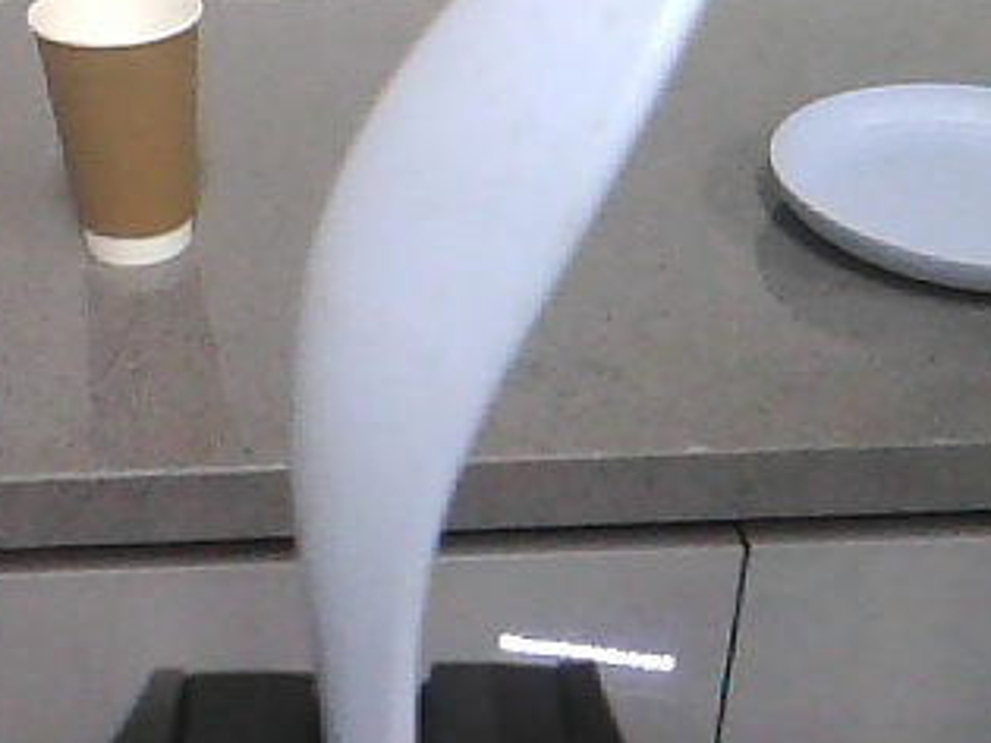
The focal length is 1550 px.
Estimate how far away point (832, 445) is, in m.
0.691
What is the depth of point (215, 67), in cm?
104.3
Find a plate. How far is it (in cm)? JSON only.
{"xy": [967, 187], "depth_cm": 87.7}
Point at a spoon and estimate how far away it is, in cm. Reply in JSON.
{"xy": [492, 146], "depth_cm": 10.2}
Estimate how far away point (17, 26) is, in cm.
110.3
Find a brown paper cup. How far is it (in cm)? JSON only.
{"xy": [108, 124], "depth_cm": 76.5}
